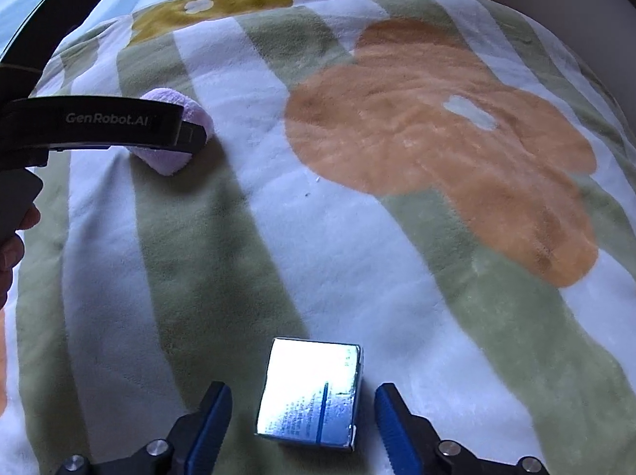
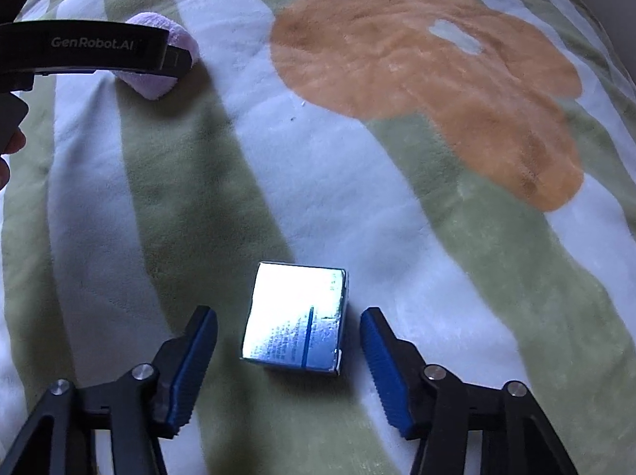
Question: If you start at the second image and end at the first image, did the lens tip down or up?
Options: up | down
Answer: up

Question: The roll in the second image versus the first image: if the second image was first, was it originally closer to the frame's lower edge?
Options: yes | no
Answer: no

